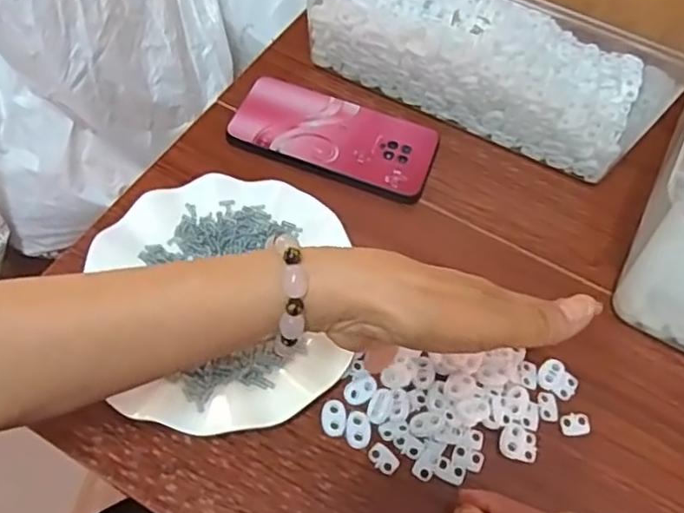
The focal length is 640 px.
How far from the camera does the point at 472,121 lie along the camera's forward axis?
1.768 feet

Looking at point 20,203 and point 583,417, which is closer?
point 583,417

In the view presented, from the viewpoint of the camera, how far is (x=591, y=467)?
1.344ft

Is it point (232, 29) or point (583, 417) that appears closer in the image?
point (583, 417)

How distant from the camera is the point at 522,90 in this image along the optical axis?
1.621ft

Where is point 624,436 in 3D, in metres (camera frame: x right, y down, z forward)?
(0.182, 0.116, 0.421)

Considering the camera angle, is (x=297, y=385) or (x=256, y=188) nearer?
(x=297, y=385)

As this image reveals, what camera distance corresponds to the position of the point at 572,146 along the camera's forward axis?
19.95 inches

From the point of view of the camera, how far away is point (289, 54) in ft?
1.899

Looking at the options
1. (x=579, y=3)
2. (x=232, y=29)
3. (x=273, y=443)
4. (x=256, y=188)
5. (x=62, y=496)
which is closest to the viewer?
(x=273, y=443)

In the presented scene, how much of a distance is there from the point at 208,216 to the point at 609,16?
18.41 inches

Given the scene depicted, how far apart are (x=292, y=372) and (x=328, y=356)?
25mm

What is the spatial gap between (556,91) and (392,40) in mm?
136

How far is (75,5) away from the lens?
2.145 ft

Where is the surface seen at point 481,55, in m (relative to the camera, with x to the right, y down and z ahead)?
(0.109, -0.158, 0.502)

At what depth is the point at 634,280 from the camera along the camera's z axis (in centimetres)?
45.2

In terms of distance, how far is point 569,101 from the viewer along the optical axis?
1.640 feet

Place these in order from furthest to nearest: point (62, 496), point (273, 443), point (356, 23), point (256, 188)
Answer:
point (62, 496), point (356, 23), point (256, 188), point (273, 443)

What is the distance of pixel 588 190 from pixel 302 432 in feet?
1.004

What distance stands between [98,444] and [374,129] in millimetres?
311

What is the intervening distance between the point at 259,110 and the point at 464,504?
0.332 m

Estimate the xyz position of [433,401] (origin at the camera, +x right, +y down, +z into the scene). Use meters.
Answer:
(0.059, 0.093, 0.416)

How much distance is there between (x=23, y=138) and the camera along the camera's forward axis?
0.775 meters
